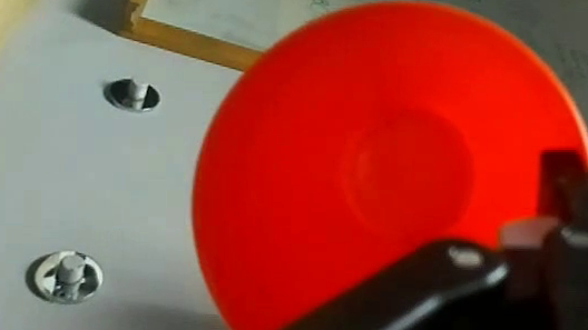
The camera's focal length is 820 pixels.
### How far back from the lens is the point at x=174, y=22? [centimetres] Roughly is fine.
That's 131 cm.

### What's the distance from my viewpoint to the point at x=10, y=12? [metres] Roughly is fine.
I'd say 0.61 m.

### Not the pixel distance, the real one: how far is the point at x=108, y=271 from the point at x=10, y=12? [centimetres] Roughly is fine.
I'd say 37 cm.

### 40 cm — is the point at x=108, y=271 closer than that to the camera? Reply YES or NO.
NO.

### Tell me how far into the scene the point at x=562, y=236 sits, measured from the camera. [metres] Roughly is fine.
That's 0.12 m.

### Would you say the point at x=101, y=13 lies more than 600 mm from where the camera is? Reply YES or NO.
YES.

